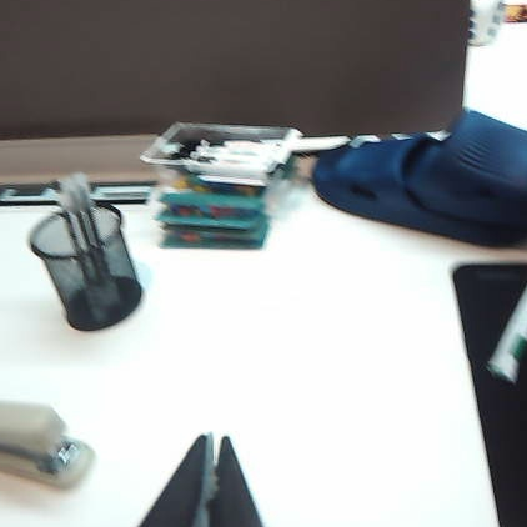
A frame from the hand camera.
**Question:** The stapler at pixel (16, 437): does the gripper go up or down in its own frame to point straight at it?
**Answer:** Down.

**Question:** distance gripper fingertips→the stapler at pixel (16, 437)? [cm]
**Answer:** ~38.8 cm.

